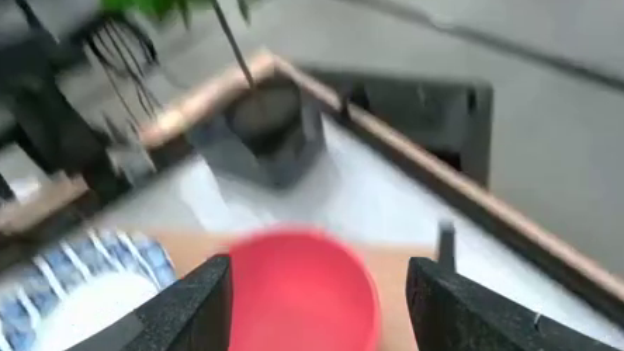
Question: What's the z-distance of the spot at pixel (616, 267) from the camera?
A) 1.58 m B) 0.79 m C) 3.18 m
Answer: A) 1.58 m

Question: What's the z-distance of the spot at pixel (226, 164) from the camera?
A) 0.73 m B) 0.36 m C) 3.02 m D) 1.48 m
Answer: A) 0.73 m

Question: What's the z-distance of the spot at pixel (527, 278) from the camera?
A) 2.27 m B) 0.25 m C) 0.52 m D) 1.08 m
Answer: C) 0.52 m

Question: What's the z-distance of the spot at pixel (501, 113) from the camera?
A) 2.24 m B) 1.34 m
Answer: A) 2.24 m

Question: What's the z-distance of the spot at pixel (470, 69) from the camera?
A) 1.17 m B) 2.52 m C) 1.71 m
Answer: B) 2.52 m

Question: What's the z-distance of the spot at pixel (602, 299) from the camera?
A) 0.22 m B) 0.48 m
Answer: B) 0.48 m

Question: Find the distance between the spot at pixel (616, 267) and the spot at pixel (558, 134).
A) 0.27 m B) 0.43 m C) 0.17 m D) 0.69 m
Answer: D) 0.69 m

